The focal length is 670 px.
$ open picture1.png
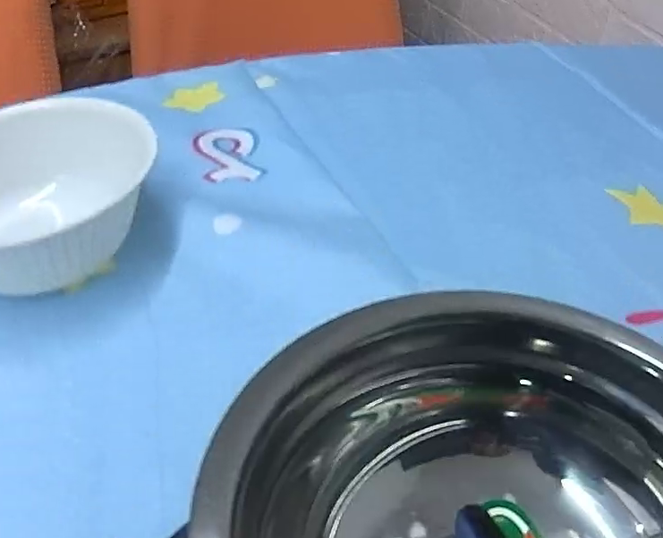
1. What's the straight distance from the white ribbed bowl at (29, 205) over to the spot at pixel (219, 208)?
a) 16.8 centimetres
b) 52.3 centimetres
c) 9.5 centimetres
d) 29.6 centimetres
c
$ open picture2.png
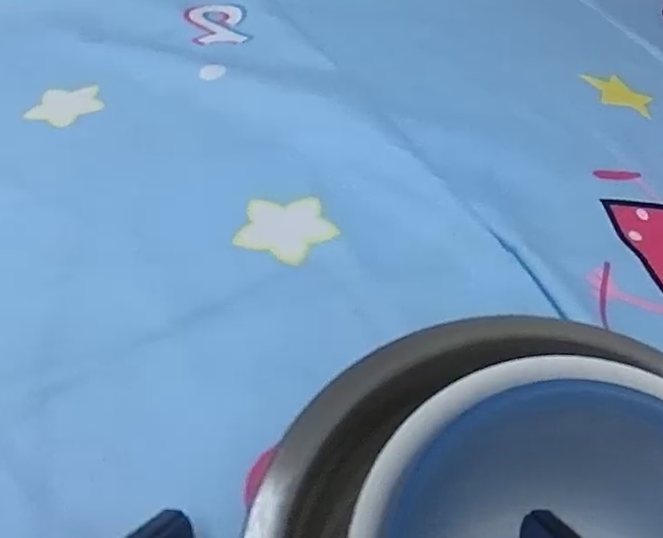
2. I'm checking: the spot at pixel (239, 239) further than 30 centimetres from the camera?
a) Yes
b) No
b
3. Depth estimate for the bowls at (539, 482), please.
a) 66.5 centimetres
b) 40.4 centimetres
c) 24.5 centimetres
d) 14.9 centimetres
d
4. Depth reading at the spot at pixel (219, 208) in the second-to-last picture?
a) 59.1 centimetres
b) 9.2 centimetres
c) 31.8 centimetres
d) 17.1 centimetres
c
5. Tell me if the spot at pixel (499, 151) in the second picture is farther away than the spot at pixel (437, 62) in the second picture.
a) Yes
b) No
b
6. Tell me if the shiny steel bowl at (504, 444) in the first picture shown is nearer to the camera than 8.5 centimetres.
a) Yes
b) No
b
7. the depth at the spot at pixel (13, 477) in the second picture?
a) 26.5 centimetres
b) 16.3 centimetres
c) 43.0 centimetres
b
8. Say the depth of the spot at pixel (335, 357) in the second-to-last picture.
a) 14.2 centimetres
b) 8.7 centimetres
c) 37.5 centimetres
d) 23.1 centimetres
a
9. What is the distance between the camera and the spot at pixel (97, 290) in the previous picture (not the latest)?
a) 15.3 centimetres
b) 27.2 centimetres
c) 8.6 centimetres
b
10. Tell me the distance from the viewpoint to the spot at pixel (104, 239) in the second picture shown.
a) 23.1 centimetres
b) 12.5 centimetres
a
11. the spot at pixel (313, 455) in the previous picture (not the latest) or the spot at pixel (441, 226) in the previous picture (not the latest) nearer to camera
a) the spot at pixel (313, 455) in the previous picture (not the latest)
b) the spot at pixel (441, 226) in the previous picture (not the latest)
a
